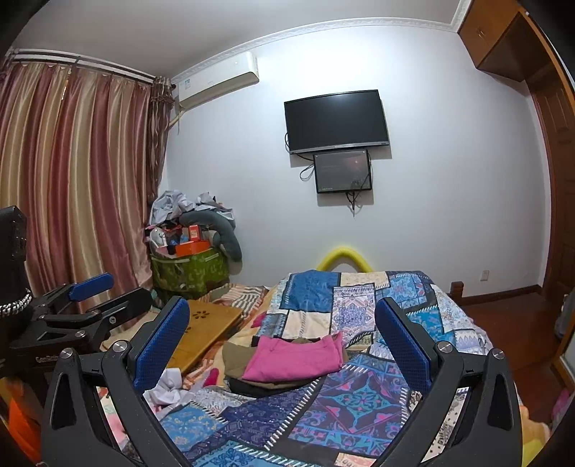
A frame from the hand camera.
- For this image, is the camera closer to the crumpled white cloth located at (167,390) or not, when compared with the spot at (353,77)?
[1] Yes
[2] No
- [1]
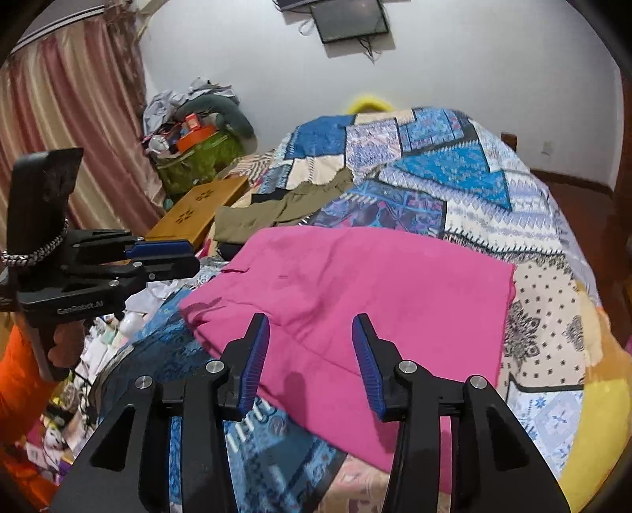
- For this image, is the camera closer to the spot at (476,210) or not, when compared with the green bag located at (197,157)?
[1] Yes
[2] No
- [1]
